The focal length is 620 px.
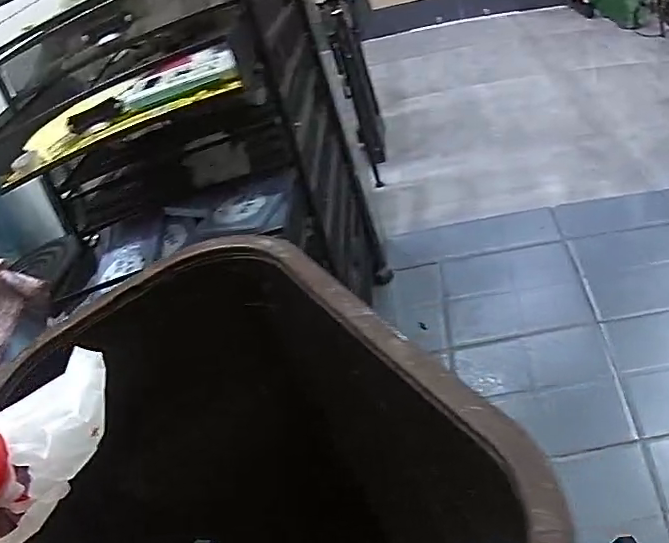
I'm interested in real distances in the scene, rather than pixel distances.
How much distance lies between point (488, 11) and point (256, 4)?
12.248ft

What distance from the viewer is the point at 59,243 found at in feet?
3.542

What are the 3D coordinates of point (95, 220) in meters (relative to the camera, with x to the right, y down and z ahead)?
(-0.350, -0.086, 0.859)

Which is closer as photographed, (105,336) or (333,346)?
(333,346)

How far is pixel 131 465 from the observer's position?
374mm

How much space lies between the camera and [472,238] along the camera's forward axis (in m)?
1.516

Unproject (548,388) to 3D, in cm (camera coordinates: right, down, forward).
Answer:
(37.7, 20.1, 102.9)

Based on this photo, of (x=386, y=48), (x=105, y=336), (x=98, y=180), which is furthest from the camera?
(x=386, y=48)

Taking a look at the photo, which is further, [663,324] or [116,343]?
[663,324]

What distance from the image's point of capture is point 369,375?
27.4cm

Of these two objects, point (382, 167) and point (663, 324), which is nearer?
point (663, 324)

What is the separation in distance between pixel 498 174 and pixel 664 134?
2.089 ft

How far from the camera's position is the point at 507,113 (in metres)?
2.386

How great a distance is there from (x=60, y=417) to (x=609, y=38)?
3493 mm

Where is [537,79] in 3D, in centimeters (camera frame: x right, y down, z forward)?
(89.5, -91.8, 265.1)

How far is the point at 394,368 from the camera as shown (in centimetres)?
24.0

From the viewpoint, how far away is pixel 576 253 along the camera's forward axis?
1338 millimetres

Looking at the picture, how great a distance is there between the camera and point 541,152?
6.617 ft

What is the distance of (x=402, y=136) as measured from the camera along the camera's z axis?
2.443m

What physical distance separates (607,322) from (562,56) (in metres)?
2.208

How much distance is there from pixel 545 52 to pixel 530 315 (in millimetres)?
2265

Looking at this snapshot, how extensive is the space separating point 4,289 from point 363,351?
38.2cm

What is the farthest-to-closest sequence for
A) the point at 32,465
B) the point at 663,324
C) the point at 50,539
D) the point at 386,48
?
the point at 386,48 → the point at 663,324 → the point at 50,539 → the point at 32,465
